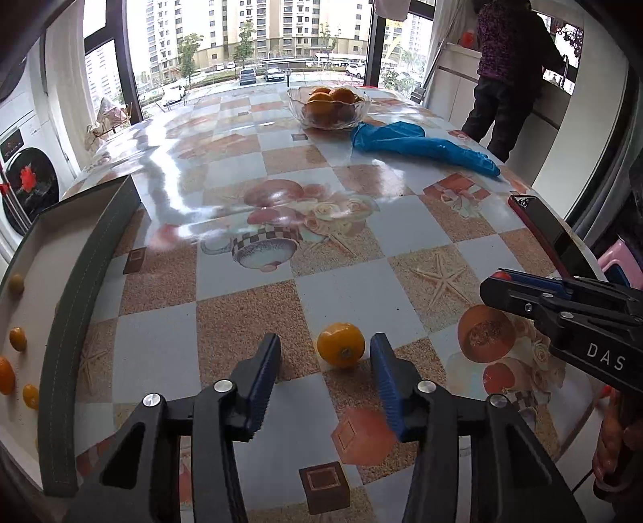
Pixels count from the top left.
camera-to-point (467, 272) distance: 16.6 cm
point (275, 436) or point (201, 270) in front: point (275, 436)
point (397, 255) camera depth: 17.2 cm
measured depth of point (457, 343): 13.3 cm
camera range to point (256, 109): 37.7 cm
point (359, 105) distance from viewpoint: 27.3 cm
